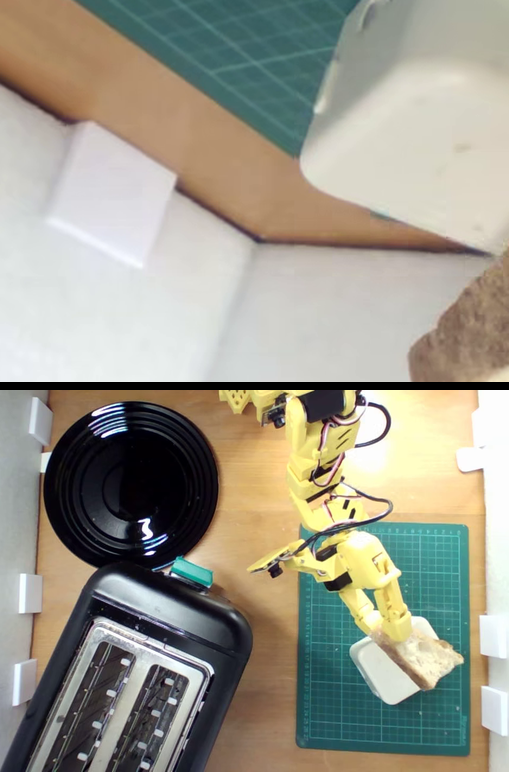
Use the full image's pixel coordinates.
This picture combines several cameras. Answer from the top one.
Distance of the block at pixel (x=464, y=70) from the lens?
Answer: 9.3 inches
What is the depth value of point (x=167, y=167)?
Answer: 22.1 inches
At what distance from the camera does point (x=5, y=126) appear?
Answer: 19.5 inches
